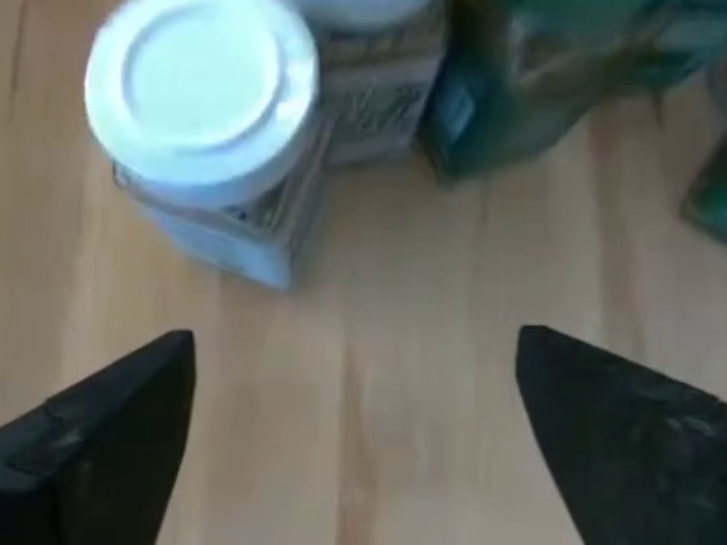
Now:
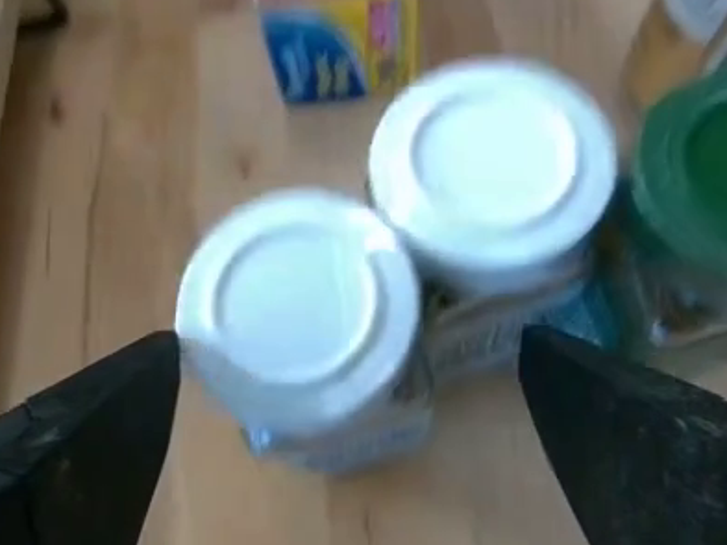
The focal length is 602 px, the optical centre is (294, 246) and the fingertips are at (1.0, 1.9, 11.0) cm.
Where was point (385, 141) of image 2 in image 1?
out of view
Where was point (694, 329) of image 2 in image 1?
[544, 64]
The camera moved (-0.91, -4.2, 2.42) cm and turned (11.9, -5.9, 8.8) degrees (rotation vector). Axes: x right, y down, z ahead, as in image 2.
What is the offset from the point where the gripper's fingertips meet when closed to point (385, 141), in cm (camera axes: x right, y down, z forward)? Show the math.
Same point in image 1: out of view, so can't triangulate
Estimated depth ≈ 12.1 cm
Right of the camera = (x - centre x) * depth / focal length = (385 - 294) * 12.1 / 602 = 1.8 cm
Down from the camera = (y - centre y) * depth / focal length = (141 - 246) * 12.1 / 602 = -2.1 cm
From the fingertips = (right, down, depth) - fingertips = (1.8, -2.1, 12.1) - (1.0, 1.9, 11.0) = (0.8, -4.0, 1.1) cm
Between the fingers? no
